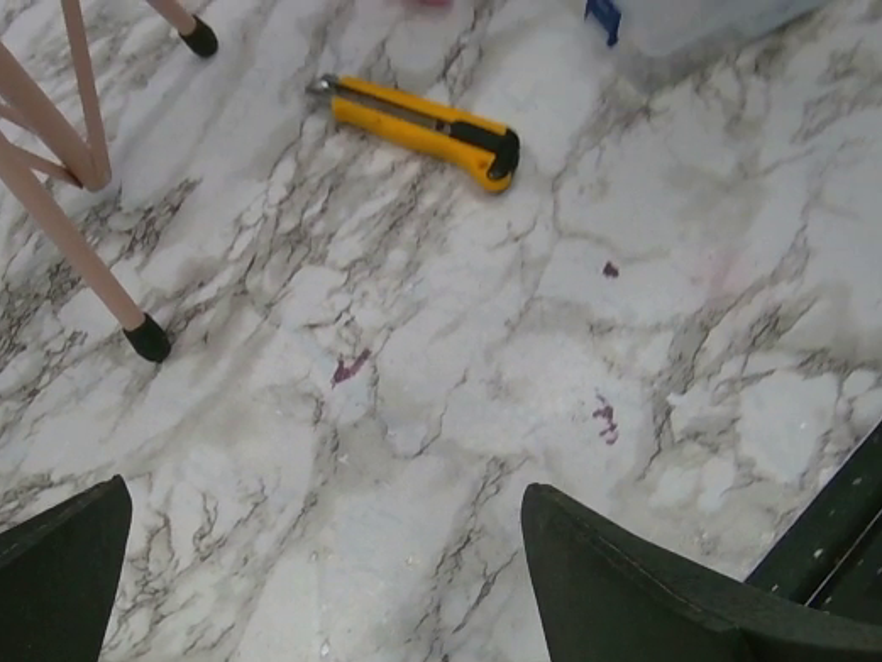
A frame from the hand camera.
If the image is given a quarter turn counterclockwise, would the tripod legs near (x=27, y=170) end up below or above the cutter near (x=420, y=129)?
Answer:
Below
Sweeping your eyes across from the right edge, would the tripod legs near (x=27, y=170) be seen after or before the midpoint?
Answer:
After
